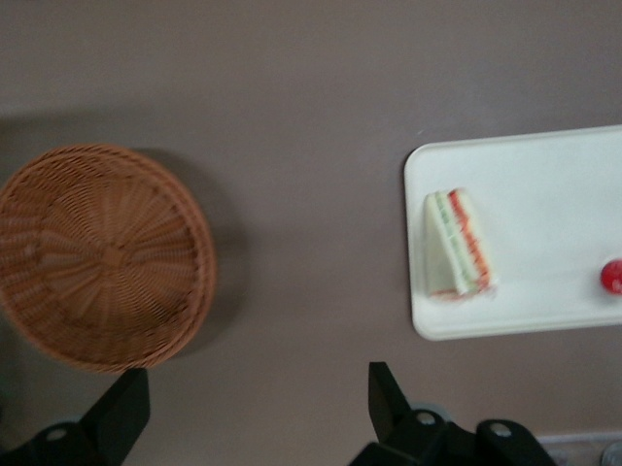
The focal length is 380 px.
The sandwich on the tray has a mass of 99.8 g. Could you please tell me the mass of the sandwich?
The sandwich has a mass of 99.8 g.

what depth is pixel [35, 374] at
That's 21.7 inches.

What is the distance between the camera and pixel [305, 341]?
I'd estimate 21.1 inches.

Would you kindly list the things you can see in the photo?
I can see a wicker basket, a white tray, a sandwich wedge, a small round red object and dark gripper fingers.

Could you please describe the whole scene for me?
A round woven basket sits empty on the left of a plain greyish surface, and a white tray on the right holds a wedge-shaped sandwich and a small round red object. The dark fingers of a gripper reach in from the bottom edge.

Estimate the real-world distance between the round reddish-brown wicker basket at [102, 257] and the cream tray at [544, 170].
Around 24.0 inches, point to point.

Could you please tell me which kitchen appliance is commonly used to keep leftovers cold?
A refrigerator

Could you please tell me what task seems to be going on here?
Possibly moving food between tray and basket

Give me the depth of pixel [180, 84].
It's 19.4 inches away.

